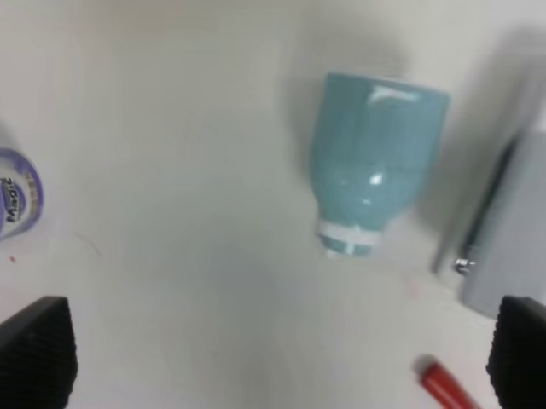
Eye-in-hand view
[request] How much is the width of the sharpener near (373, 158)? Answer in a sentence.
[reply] To grasp the sharpener near (373, 158), the gripper must open about 5.3 cm.
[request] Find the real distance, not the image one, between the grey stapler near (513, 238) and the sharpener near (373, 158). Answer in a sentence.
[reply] The distance of the grey stapler near (513, 238) from the sharpener near (373, 158) is about 7.1 cm.
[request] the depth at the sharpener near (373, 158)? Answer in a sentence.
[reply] Looking through the camera, the sharpener near (373, 158) is about 22.0 cm away.
